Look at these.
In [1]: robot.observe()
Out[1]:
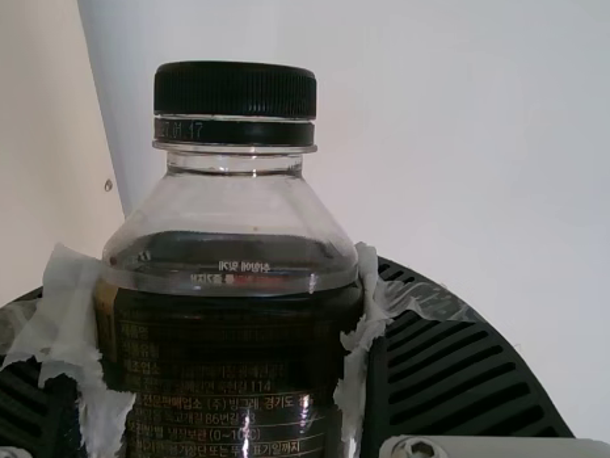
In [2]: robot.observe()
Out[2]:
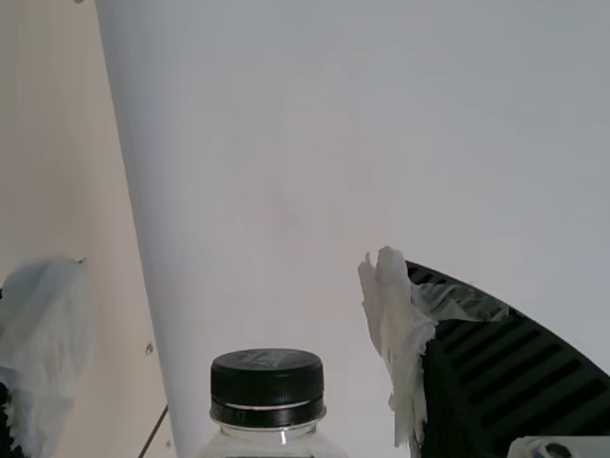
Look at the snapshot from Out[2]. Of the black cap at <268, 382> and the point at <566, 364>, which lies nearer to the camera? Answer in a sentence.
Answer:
Between the point at <566, 364> and the black cap at <268, 382>, the nearer to the camera turns out to be the point at <566, 364>.
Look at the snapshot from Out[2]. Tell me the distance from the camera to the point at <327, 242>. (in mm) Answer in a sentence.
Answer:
The point at <327, 242> sits 547 mm from the camera.
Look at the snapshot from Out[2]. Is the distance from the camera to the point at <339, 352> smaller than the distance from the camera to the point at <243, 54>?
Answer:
no
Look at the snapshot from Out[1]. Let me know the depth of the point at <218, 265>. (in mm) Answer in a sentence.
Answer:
Relative to the camera, the point at <218, 265> sits at a depth of 93 mm.
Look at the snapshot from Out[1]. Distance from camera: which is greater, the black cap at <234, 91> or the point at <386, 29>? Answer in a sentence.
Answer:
Of the pair the black cap at <234, 91> and the point at <386, 29>, the one farther out is the point at <386, 29>.
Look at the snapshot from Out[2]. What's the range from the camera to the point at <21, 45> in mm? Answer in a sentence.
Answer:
The camera is separated from the point at <21, 45> by 337 mm.
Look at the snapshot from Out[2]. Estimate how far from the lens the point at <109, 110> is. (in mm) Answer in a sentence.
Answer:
The camera's distance to the point at <109, 110> comes out to 458 mm.
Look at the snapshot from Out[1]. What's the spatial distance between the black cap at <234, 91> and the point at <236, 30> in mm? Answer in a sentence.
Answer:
Taking depth into account, the black cap at <234, 91> and the point at <236, 30> are 406 mm apart.
